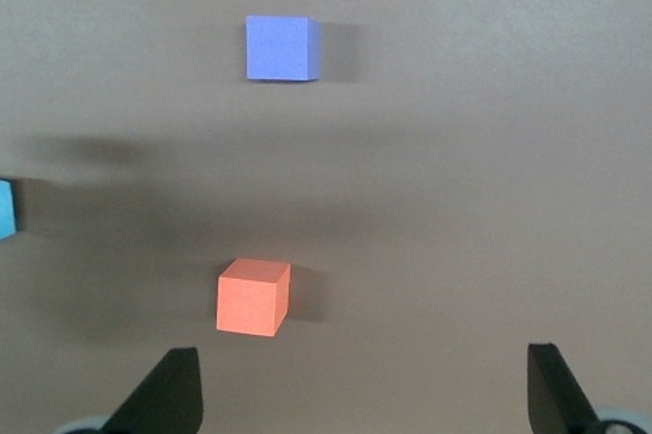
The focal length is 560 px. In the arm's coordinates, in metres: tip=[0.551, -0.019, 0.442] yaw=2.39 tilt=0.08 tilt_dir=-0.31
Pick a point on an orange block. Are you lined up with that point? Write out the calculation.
Orange block: at (253, 296)
Spot straight below the gripper: (416, 147)
Error right in the image ~ -0.168 m
Error up in the image ~ -0.148 m
Image right, in the arm's axes = (cos(yaw), sin(yaw)) = (cos(2.39), sin(2.39)) = (-0.731, 0.683)
Image up, in the arm's axes = (-sin(yaw), cos(yaw)) = (-0.683, -0.731)
Move = error right * image right + error up * image up = -0.168 * (-0.731, 0.683) + (-0.148) * (-0.683, -0.731) = (0.224, -0.007) m
New position = tip + move = (0.551, -0.019) + (0.224, -0.007) = (0.775, -0.026) m
Distance to move = sqrt(0.224**2 + (-0.007)**2) = 0.224 m
Lined up (within 0.02 m)? 0.224 >= 0.02, so no
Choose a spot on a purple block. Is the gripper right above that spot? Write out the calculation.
Purple block: at (279, 49)
Spot straight below the gripper: (416, 147)
Error right in the image ~ -0.129 m
Error up in the image ~ 0.103 m
Image right, in the arm's axes = (cos(yaw), sin(yaw)) = (cos(2.39), sin(2.39)) = (-0.731, 0.683)
Image up, in the arm's axes = (-sin(yaw), cos(yaw)) = (-0.683, -0.731)
Move = error right * image right + error up * image up = -0.129 * (-0.731, 0.683) + 0.103 * (-0.683, -0.731) = (0.024, -0.163) m
New position = tip + move = (0.551, -0.019) + (0.024, -0.163) = (0.575, -0.182) m
Distance to move = sqrt(0.024**2 + (-0.163)**2) = 0.165 m
Lined up (within 0.02 m)? 0.165 >= 0.02, so no
